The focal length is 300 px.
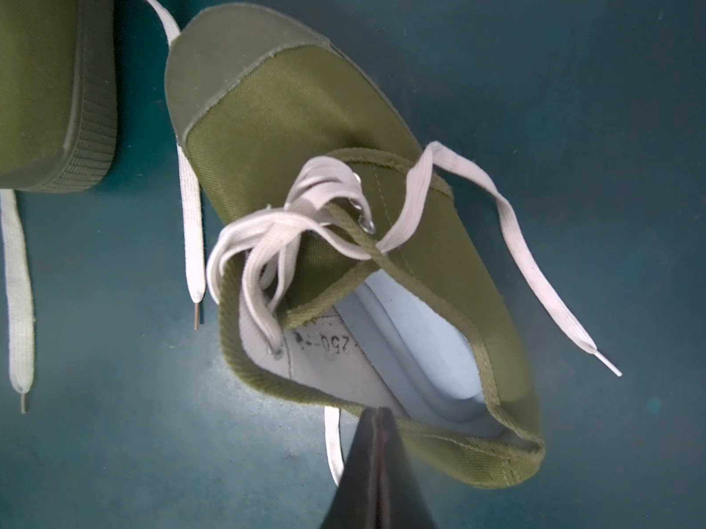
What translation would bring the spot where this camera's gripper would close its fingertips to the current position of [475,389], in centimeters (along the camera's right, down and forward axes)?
(6.3, 1.6, 6.7)

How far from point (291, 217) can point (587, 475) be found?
258 mm

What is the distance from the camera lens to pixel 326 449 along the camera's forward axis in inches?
8.60

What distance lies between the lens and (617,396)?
19.0cm

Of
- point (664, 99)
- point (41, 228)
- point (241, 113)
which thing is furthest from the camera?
point (41, 228)

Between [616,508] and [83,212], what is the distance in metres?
0.419

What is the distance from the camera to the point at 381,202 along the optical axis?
0.389 feet

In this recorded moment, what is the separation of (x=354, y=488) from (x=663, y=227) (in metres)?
0.229

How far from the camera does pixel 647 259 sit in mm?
176

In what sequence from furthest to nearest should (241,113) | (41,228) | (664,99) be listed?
(41,228)
(664,99)
(241,113)

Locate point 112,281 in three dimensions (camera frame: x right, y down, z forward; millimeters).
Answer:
(-170, 11, 219)

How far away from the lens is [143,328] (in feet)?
0.727

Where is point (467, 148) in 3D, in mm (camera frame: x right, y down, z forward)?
(71, -67, 179)

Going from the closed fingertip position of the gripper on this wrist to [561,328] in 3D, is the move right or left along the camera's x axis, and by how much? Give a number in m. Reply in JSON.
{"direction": "right", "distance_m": 0.128}

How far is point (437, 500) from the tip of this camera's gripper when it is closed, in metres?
0.171

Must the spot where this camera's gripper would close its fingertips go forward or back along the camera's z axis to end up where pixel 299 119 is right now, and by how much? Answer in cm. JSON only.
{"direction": "forward", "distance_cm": 3.8}

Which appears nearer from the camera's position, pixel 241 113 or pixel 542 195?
pixel 241 113

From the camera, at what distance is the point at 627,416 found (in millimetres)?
191

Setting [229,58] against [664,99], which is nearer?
[229,58]

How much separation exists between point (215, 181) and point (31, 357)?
22.0 cm

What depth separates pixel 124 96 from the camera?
0.197 m

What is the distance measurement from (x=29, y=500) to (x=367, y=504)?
35.5cm

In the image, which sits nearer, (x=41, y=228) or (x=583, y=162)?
(x=583, y=162)

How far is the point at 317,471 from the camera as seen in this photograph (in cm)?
22.2

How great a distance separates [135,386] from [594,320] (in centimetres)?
32.4

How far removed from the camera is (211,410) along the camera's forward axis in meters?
0.224

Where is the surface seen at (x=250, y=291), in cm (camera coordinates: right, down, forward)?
(-3.3, 0.8, 10.0)
